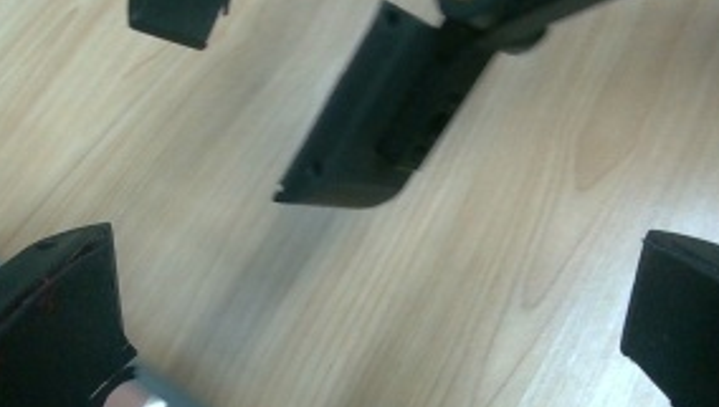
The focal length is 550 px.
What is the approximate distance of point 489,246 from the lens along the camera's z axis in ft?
0.76

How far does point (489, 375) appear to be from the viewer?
211 mm

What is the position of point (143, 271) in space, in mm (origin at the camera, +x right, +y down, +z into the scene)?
(-97, 31, 237)

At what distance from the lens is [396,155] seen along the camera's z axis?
0.10m

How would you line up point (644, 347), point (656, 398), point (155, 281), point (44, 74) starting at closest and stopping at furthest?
1. point (644, 347)
2. point (656, 398)
3. point (155, 281)
4. point (44, 74)

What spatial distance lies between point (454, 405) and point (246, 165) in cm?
13.9

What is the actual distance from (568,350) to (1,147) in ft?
0.93

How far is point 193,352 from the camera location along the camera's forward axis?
0.725 feet

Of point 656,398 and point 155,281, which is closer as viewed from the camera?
point 656,398

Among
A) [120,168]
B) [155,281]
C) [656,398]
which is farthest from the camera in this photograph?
[120,168]

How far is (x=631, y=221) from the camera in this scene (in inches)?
9.20

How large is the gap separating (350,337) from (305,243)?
0.149 ft

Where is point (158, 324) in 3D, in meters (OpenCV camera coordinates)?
(-0.086, 0.052, 0.227)

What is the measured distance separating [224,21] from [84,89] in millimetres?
82

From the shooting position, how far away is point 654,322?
0.288 ft

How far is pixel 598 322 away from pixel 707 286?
0.15 metres

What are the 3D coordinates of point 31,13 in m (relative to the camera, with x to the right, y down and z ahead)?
(-0.188, -0.109, 0.305)

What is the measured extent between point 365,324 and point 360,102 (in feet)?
0.47

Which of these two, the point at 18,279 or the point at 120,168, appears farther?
the point at 120,168

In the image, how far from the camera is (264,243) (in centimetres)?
23.9

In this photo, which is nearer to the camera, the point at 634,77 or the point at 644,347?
the point at 644,347

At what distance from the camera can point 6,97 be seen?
28.2 cm

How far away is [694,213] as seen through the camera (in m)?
0.23
